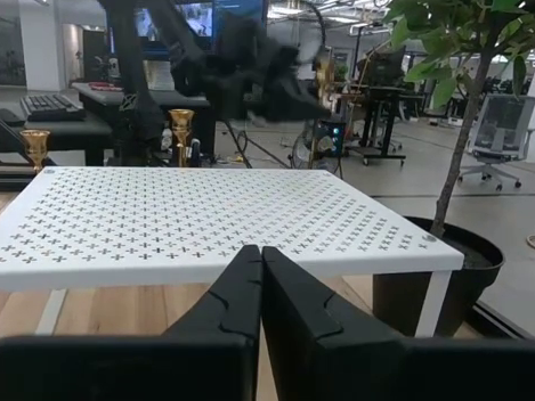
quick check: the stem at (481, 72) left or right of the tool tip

right

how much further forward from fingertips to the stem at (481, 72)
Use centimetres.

25.0 cm

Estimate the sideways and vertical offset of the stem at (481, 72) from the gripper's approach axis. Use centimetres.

right 21.8 cm and up 4.5 cm

